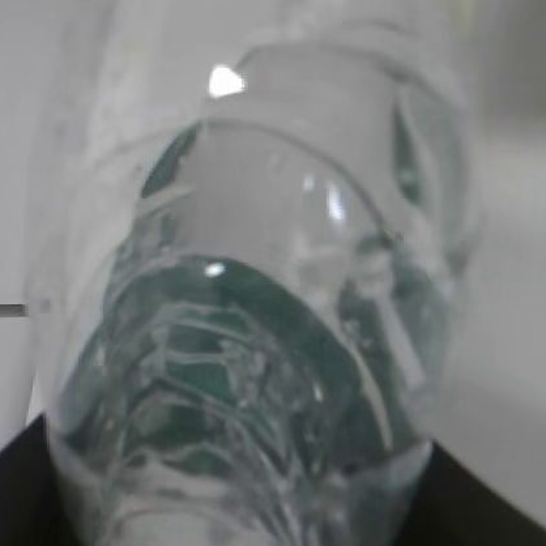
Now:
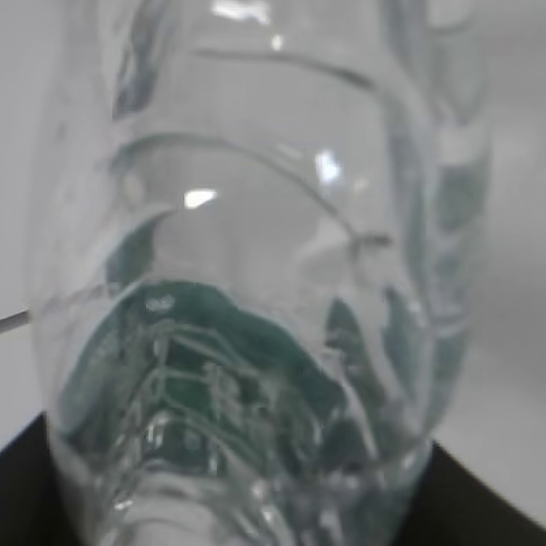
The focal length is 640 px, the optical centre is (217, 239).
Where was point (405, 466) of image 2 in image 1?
on the gripper
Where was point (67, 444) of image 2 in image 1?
on the gripper
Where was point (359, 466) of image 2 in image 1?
on the gripper
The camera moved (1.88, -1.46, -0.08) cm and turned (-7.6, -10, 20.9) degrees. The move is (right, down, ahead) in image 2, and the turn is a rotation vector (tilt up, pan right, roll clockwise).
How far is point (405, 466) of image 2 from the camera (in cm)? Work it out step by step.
Same point in image 1: it moves with the camera, so can't triangulate
Depth ~ 8.9 cm
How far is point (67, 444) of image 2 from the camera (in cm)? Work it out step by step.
Same point in image 1: it moves with the camera, so can't triangulate
Depth ~ 9.3 cm
